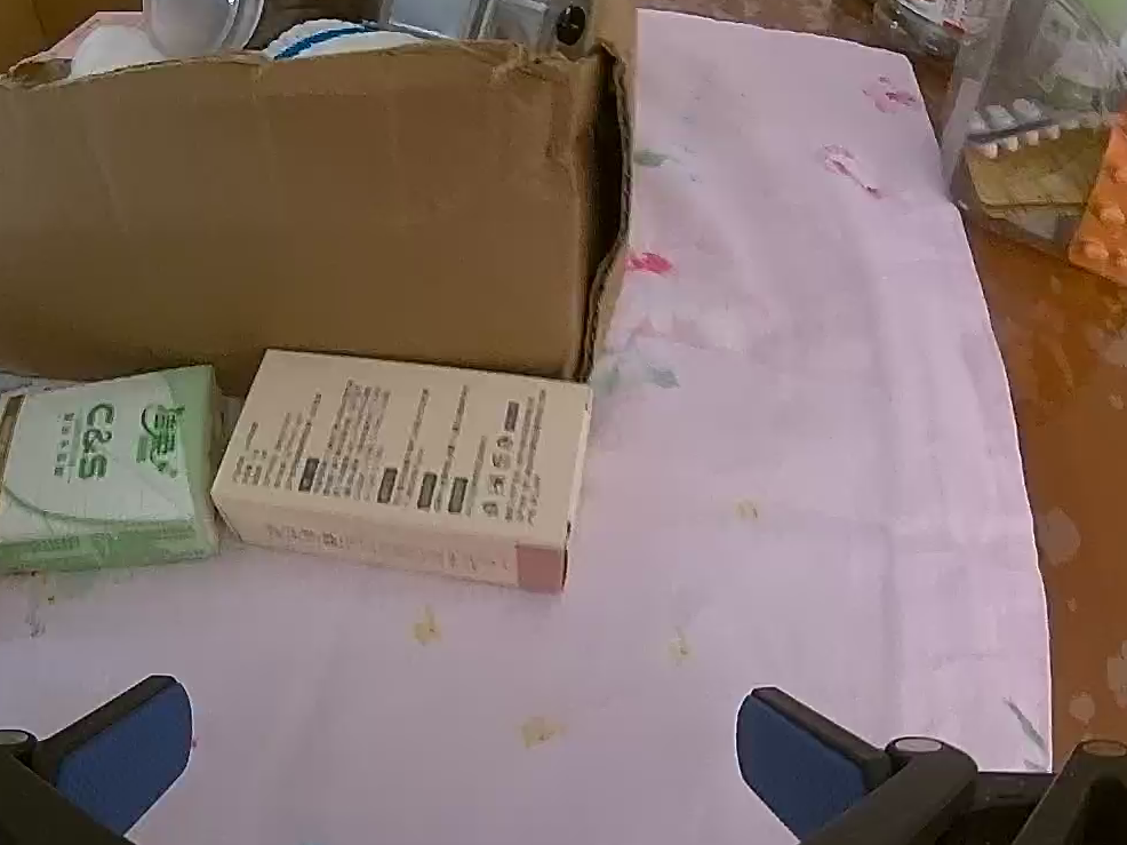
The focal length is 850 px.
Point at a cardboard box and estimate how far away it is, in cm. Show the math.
Pixel: (353, 459)
Edge pixels: (232, 434), (578, 491)
Size in pixels = √((578 - 232)² + (491 - 434)²) = 351 px
True size ≈ 7.8 cm
Depth = focal length · true size / size in pixels = 850 · 7.8 / 351 = 18.9 cm
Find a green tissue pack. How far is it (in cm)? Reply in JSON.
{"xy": [93, 475], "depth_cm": 18.9}
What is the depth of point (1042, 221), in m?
0.240
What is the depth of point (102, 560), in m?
0.192
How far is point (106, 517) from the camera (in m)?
0.184
